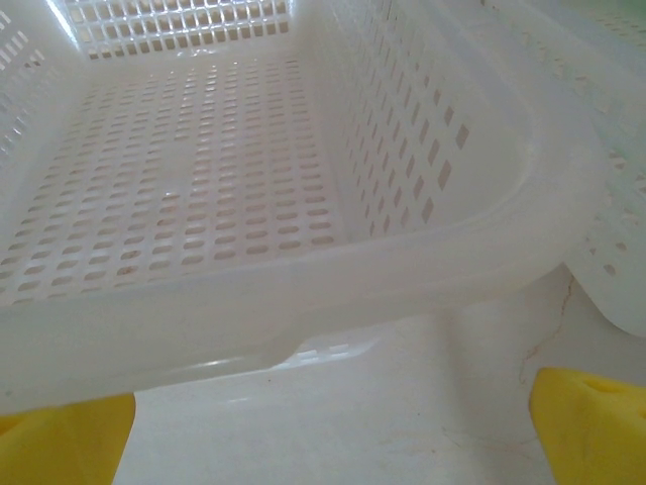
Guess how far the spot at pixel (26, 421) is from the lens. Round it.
Roughly 3 inches from the viewpoint.
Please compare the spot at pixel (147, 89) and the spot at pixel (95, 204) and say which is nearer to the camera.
Should be the spot at pixel (95, 204).
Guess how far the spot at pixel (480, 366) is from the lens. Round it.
About 6 inches from the camera.
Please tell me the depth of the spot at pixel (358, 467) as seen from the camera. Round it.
Roughly 5 inches from the viewpoint.
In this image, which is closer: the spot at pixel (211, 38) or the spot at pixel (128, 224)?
The spot at pixel (128, 224) is in front.
